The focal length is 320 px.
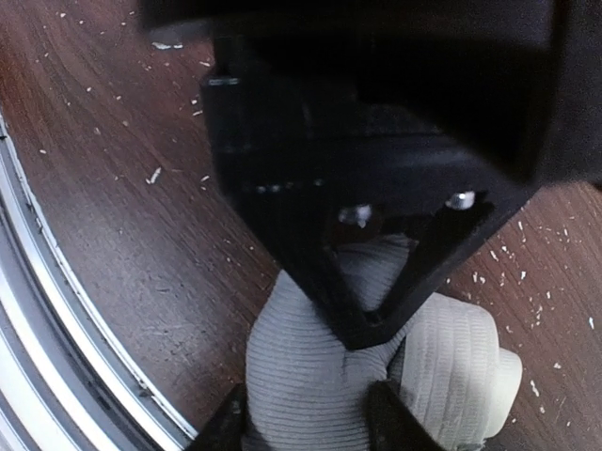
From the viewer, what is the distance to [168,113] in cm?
12.7

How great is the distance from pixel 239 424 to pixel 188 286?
54 mm

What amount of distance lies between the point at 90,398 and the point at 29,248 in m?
0.081

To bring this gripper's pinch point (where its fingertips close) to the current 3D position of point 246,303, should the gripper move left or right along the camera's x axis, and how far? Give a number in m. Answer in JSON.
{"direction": "left", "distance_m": 0.023}

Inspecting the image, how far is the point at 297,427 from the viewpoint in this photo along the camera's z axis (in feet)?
0.266

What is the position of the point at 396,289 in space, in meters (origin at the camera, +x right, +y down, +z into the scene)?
(0.025, 0.018, 0.084)

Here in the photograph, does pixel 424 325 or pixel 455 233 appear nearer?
pixel 455 233

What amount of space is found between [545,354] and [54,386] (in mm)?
236

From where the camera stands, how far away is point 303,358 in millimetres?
90

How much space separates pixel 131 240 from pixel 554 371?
0.220 m

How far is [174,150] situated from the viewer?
0.124 meters

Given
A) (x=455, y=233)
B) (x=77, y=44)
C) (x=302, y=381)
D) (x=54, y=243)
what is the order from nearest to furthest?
(x=455, y=233), (x=302, y=381), (x=54, y=243), (x=77, y=44)

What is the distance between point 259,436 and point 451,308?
8.0 cm

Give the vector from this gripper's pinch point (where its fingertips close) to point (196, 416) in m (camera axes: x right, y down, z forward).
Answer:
(-0.043, 0.019, 0.009)

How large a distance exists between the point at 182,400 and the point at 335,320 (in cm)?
7.3

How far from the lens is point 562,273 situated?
0.456 feet

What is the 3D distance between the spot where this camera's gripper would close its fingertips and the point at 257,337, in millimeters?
25

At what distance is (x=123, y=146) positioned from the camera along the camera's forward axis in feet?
0.396

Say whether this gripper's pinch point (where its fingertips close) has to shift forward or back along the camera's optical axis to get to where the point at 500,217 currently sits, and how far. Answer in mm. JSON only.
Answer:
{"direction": "back", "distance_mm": 32}

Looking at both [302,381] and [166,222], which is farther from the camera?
[166,222]

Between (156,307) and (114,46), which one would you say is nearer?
(156,307)

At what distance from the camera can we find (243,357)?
0.110 m

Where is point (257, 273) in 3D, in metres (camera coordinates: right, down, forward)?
(-0.018, 0.019, 0.118)

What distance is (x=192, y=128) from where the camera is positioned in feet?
0.416

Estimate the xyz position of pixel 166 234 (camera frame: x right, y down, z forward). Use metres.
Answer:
(-0.054, 0.004, 0.116)

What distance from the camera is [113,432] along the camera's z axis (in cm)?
9.7

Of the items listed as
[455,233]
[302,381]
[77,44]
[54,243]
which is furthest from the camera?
[77,44]
